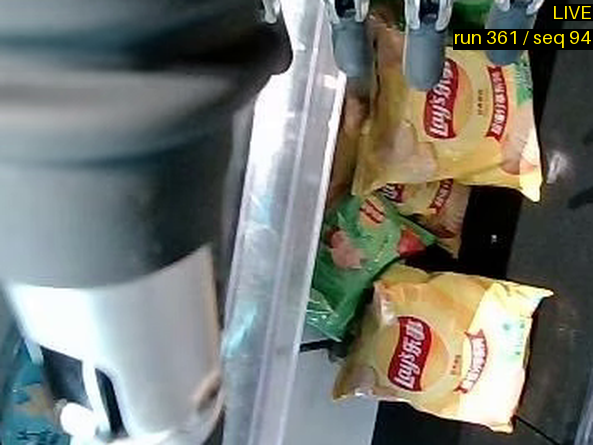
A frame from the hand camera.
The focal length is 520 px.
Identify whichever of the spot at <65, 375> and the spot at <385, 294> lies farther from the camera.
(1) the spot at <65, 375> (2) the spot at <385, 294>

(2)

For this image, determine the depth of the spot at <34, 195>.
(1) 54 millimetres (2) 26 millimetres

(1)

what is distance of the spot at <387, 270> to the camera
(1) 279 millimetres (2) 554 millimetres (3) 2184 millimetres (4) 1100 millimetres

(2)

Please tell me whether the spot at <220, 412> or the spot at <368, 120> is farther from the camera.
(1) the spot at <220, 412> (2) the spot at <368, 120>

(2)

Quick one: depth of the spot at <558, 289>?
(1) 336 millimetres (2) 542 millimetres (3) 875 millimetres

(2)

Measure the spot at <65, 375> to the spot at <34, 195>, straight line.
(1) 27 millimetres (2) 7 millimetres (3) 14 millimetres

(1)

